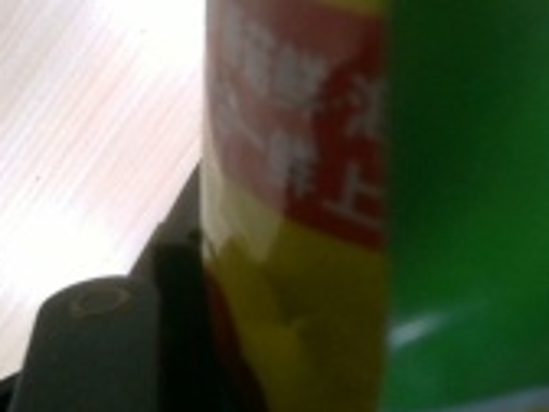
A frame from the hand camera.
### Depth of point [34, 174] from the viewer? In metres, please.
Estimated at 0.312 m.

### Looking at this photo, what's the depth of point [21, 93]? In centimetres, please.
It's roughly 27.3 cm from the lens.

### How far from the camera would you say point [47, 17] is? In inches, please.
It's about 10.2 in away.

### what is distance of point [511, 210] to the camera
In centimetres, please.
It's 5.3 cm away.

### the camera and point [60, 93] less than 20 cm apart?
no

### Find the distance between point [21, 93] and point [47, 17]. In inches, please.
The distance is about 1.2 in.

